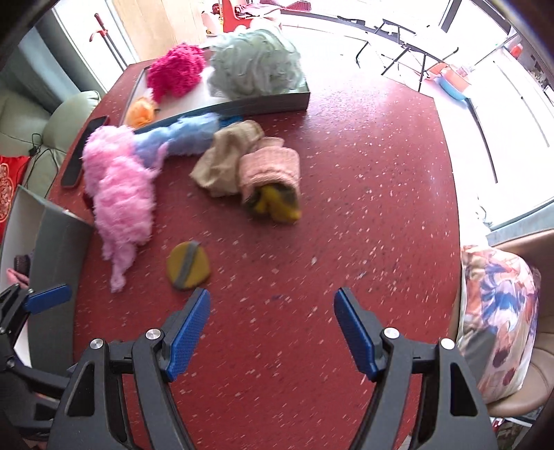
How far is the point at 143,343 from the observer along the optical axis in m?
0.063

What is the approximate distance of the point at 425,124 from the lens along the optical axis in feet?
0.866

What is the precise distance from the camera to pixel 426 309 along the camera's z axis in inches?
7.87

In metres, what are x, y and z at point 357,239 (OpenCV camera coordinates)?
(0.095, 0.004, 0.223)

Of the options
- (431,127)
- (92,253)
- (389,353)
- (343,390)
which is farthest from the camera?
(431,127)

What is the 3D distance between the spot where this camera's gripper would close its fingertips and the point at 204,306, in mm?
45

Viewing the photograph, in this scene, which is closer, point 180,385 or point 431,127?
point 180,385

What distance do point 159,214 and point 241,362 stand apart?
0.194 meters

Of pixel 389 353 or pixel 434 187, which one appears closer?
pixel 389 353

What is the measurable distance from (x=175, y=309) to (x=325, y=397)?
0.197 metres

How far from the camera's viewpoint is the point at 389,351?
0.205ft

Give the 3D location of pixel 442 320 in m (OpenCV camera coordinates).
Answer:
(0.224, 0.110, 0.195)

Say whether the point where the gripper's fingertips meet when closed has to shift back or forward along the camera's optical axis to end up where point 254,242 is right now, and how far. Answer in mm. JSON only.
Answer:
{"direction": "forward", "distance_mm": 94}

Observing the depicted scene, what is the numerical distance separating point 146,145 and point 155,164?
0.028 metres

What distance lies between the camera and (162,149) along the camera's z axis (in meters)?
0.212

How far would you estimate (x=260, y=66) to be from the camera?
0.588 ft

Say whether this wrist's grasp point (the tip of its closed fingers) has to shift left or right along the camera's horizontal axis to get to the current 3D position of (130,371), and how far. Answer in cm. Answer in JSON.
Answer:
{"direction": "left", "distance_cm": 5.7}

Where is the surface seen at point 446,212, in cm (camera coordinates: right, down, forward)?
(24.9, -3.4, 22.7)

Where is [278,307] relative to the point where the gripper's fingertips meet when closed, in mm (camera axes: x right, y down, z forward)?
(6, 36, 79)

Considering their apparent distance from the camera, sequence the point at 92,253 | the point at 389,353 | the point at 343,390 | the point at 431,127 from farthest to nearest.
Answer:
the point at 431,127 → the point at 92,253 → the point at 343,390 → the point at 389,353

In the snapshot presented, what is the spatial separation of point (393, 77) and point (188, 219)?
1.522 feet

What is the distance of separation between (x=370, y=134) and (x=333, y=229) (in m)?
0.158

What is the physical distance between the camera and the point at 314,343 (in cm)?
19.9

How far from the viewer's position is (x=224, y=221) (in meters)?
0.229

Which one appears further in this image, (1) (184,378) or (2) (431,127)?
(2) (431,127)

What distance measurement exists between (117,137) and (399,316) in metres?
0.383

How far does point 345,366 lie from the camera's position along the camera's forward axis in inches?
7.54
